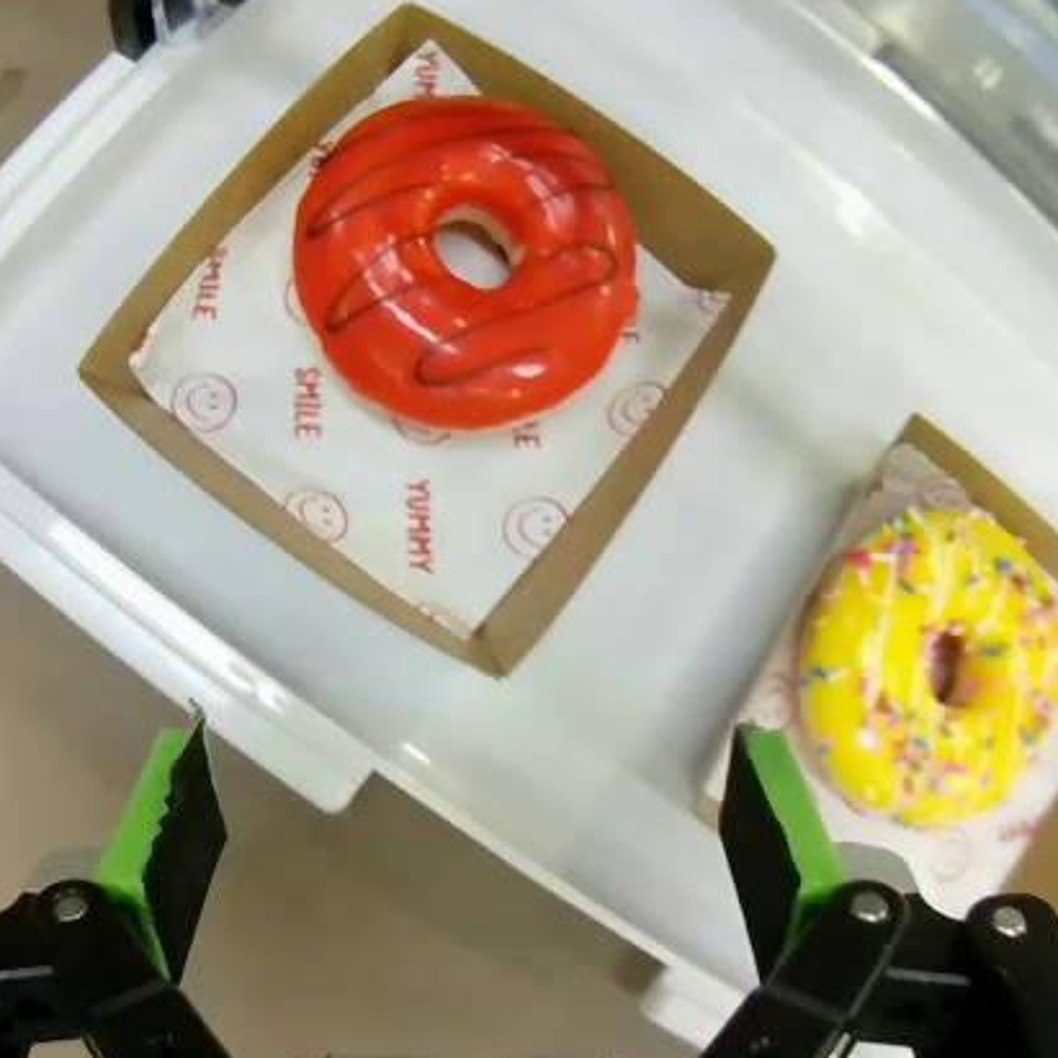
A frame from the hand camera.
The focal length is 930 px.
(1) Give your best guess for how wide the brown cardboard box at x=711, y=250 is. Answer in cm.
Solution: Probably around 13.5 centimetres.
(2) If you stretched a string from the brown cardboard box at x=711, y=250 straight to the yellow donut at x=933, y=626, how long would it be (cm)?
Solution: It's about 12.2 centimetres.
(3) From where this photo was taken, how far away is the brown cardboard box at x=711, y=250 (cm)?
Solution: Maybe 25.3 centimetres.
